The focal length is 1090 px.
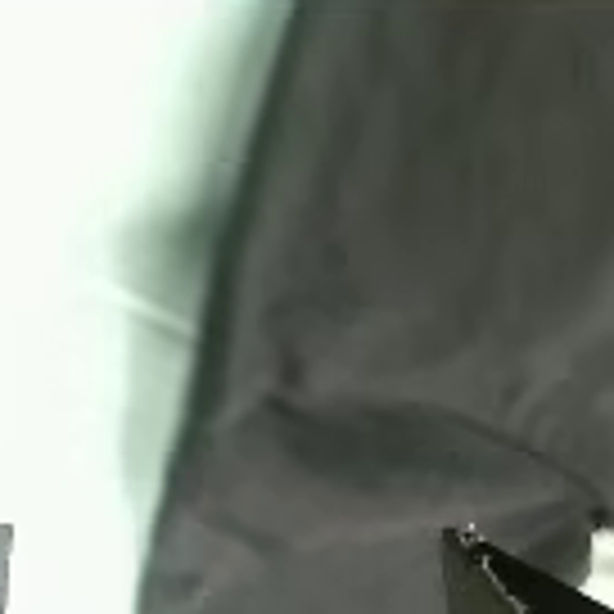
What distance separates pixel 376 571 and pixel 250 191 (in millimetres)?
151

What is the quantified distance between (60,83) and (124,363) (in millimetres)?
59

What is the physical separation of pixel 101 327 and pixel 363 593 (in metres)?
0.154

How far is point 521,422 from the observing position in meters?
0.319

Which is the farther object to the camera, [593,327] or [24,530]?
[593,327]

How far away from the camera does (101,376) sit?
0.654ft

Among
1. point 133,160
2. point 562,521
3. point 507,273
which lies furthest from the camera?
point 562,521

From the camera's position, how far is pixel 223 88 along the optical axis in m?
0.183

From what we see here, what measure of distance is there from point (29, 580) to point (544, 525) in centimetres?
20.9

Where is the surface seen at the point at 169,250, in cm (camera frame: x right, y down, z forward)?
(-2.5, -1.0, 19.4)

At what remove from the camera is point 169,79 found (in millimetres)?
175

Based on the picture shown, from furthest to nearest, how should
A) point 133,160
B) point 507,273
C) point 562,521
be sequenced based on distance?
point 562,521
point 507,273
point 133,160

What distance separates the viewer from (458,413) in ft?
0.959

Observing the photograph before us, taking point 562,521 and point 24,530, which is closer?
point 24,530

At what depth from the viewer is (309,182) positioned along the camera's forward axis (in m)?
0.209

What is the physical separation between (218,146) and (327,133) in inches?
0.99

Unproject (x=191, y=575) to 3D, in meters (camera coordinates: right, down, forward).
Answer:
(-0.027, 0.064, 0.253)

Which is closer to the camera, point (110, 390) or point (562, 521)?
point (110, 390)

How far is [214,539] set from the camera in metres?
0.251

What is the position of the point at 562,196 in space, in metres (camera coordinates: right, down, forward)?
(0.061, -0.026, 0.269)

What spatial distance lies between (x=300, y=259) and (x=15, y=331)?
0.062 m

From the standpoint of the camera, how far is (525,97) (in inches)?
9.40

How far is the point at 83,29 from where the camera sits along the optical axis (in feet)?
0.526
